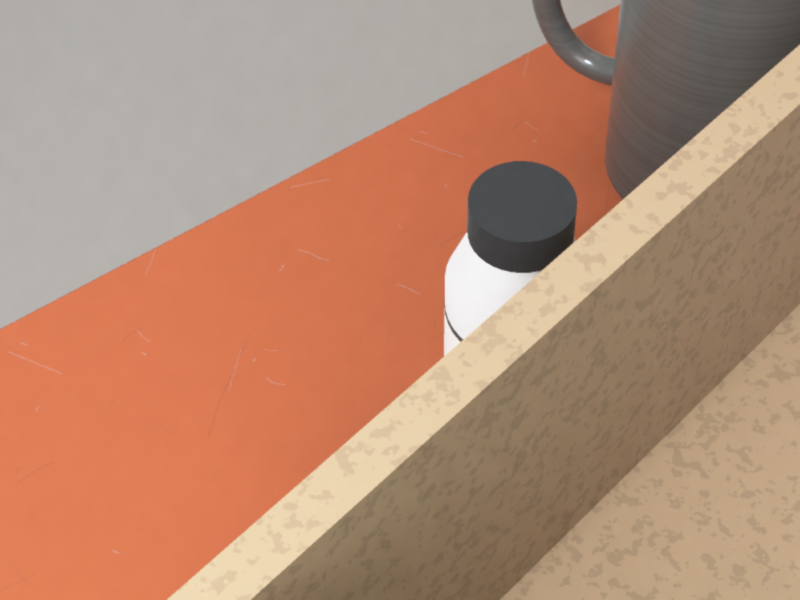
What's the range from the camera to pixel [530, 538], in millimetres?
534
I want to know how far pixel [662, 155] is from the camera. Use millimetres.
614
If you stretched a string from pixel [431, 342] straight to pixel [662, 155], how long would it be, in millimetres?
100
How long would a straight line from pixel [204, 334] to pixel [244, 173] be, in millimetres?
978
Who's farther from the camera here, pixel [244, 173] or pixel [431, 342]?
pixel [244, 173]
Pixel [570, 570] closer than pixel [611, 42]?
Yes.
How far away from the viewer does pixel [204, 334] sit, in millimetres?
612
